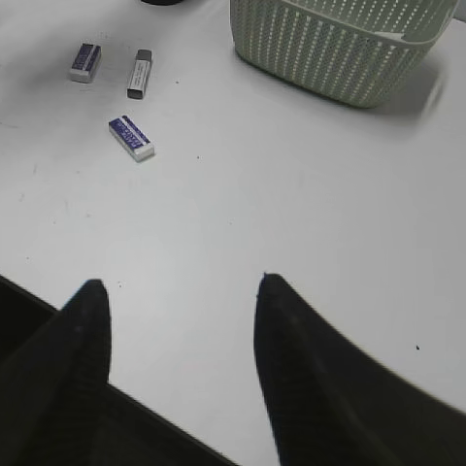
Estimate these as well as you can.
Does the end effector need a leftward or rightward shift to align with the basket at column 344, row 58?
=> Right
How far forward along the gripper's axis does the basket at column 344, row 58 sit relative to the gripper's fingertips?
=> Around 35.5 cm
